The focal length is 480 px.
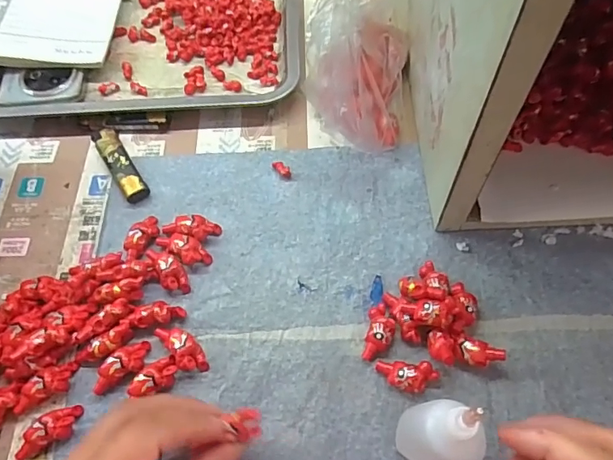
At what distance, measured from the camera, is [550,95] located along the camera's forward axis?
15.11 inches

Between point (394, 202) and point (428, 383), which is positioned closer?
point (428, 383)

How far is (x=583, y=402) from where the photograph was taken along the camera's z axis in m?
0.30

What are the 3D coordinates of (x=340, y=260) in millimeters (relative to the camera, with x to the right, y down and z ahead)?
(25, 23, 353)

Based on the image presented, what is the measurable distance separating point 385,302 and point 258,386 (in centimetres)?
10.2

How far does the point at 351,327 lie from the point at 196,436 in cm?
12.7

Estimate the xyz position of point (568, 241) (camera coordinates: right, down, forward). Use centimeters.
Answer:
(19.4, 0.9, 35.2)

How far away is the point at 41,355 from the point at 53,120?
0.22 m

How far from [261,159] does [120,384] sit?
0.659 ft

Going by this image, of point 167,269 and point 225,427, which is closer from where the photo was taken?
point 225,427

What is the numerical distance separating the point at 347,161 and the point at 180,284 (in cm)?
16.7

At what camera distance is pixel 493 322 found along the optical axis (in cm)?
32.7

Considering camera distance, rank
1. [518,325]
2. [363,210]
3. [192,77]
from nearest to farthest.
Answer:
[518,325] < [363,210] < [192,77]

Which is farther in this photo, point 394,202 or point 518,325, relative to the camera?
point 394,202

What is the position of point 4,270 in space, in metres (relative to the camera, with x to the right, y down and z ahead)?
(-0.230, 0.031, 0.363)

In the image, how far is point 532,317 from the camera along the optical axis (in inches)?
12.88

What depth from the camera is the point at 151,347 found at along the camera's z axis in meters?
0.33

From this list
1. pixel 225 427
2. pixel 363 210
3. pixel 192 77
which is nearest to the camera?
pixel 225 427

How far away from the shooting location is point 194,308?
13.41 inches

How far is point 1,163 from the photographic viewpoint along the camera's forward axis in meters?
0.41

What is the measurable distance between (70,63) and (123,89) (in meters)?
0.05

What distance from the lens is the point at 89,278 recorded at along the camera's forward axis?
0.34m

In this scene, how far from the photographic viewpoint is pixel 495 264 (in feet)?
1.14
